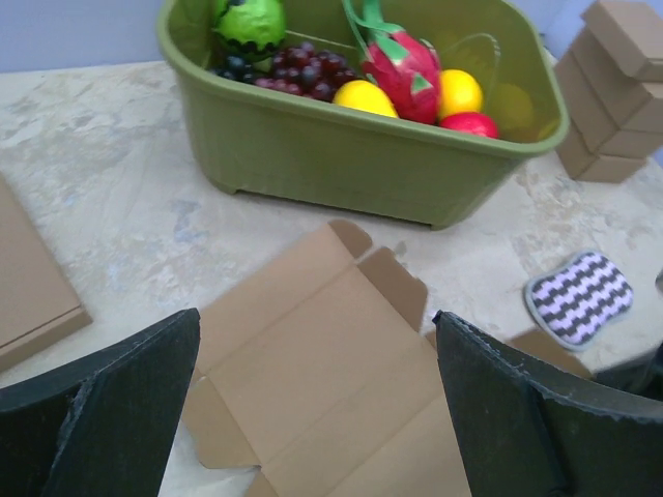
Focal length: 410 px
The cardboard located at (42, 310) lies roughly 290mm from the fingertips.
